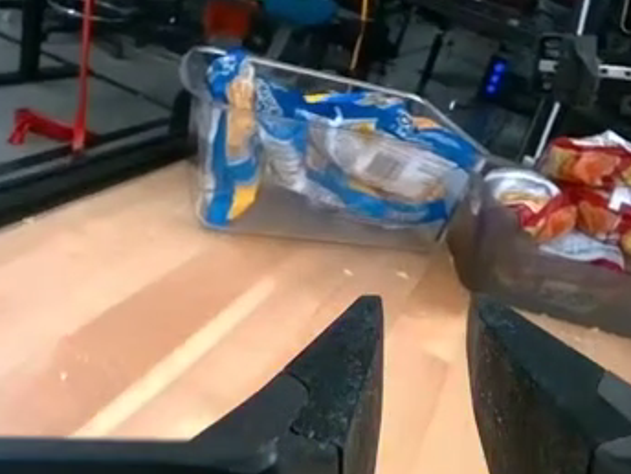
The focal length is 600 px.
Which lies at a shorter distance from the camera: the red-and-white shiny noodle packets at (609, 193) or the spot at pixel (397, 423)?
spot at pixel (397, 423)
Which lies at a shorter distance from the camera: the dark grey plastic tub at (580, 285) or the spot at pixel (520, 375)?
spot at pixel (520, 375)
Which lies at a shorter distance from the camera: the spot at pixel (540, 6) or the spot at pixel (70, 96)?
spot at pixel (70, 96)
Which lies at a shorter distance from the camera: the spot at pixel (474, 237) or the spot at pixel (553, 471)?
spot at pixel (553, 471)
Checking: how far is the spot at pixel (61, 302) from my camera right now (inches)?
13.8
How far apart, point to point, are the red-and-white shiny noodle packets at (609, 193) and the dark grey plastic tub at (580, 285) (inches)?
3.1
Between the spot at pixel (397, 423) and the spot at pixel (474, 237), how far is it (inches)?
7.9
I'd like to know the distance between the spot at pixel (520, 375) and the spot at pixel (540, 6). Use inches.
144.7
